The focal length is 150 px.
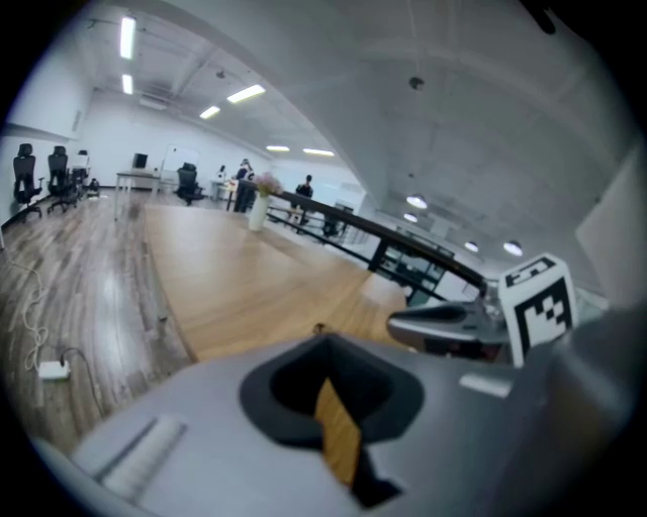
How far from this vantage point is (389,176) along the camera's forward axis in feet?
14.778

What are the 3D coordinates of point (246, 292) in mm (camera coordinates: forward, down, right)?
(292, 70, -161)

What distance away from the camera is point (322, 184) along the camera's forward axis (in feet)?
16.060

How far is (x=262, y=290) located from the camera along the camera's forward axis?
0.321 meters

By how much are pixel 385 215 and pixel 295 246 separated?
5676 mm

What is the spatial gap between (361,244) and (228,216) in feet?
13.649

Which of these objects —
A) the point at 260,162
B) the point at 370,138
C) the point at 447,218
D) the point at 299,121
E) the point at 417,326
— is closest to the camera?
the point at 417,326

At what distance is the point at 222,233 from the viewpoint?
52.7 centimetres

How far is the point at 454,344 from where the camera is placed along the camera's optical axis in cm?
10.1

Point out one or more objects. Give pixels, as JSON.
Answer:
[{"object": "glasses", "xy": [318, 329]}]

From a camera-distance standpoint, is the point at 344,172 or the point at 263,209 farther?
the point at 344,172

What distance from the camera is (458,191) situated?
3415mm

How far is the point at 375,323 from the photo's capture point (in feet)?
1.155

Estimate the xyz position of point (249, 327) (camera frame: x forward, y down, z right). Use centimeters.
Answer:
(21.7, 11.0, -11.9)

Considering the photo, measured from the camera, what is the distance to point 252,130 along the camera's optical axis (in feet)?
13.388

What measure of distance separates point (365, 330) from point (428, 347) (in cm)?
20.6

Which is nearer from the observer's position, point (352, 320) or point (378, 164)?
point (352, 320)

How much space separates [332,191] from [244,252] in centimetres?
494.5
